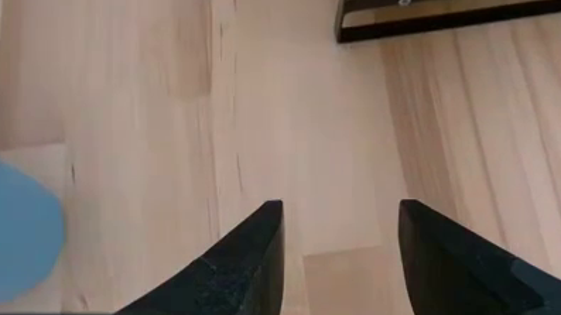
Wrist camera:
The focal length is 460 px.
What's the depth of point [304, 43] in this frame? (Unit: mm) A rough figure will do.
Approx. 299 mm.

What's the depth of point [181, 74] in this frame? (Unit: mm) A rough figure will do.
Approx. 298 mm.

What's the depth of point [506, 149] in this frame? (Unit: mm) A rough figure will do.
Approx. 273 mm.

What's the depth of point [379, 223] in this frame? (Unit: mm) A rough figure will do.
Approx. 267 mm.

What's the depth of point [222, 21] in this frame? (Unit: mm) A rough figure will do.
Approx. 306 mm.

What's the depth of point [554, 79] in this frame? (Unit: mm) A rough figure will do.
Approx. 282 mm.

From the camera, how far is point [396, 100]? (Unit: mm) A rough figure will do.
Approx. 285 mm.

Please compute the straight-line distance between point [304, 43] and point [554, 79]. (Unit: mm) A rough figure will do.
Approx. 163 mm.

